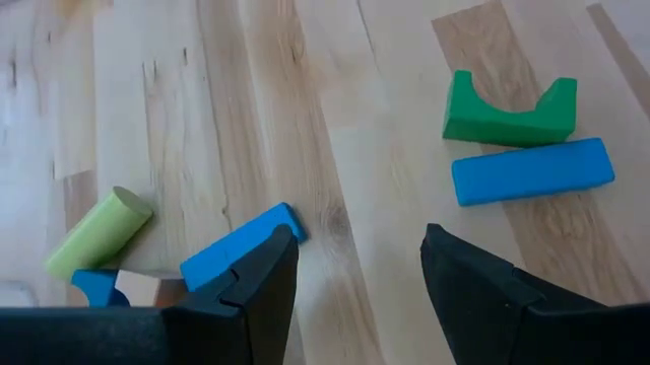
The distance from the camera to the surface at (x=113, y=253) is 8.5 inches.
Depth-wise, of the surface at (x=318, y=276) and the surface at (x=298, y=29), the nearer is the surface at (x=318, y=276).
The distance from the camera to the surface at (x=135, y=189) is 9.3 inches.
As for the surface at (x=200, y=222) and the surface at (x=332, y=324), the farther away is the surface at (x=200, y=222).
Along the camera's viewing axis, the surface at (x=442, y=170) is 7.8 inches out.
